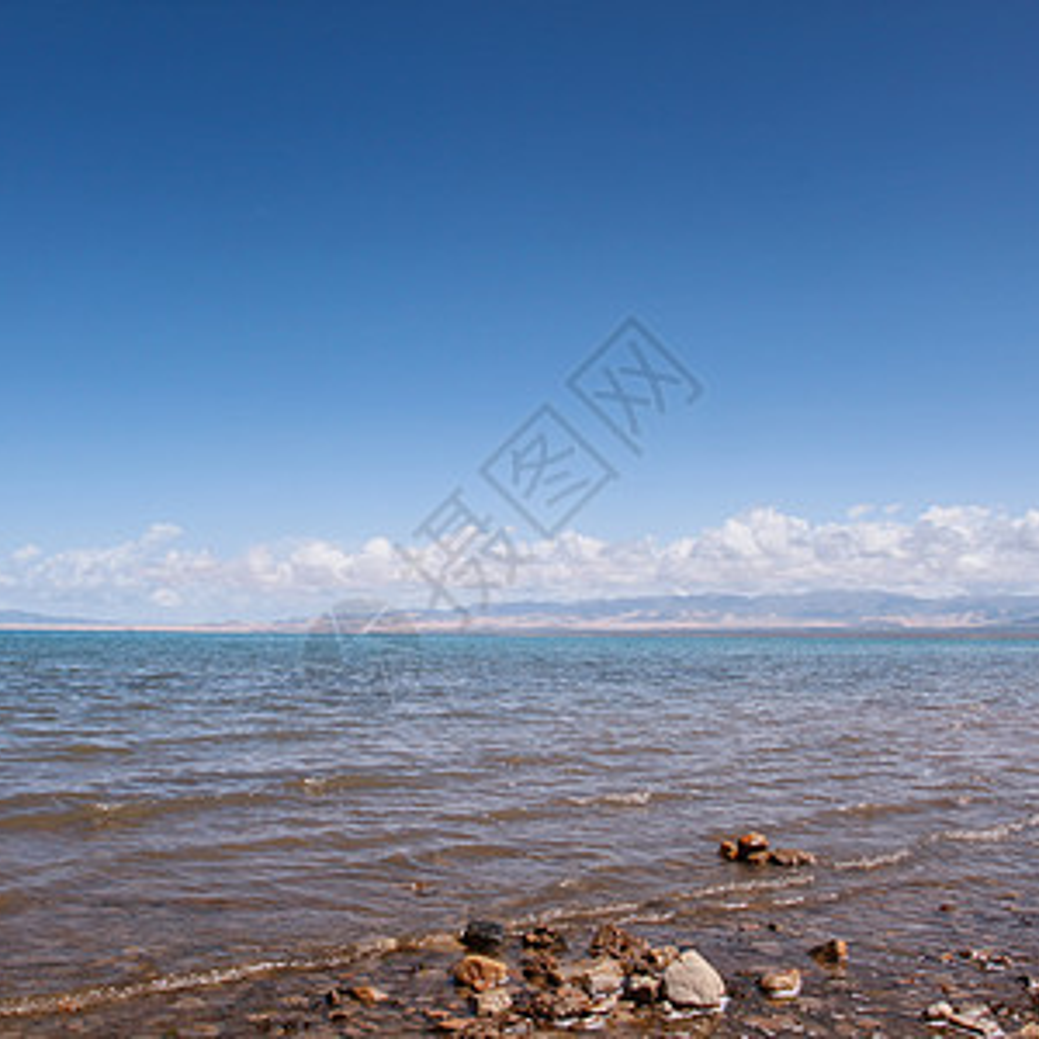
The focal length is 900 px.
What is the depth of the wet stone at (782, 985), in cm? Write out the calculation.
Edges: (756, 985), (803, 981)
Actual size ≈ 37.2 cm
Size in the image = √((803 − 756)² + (985 − 981)²) = 47 px
Distance from the camera = focal length × actual size ÷ size in the image = 900 × 37.2 ÷ 47 = 712.3 cm
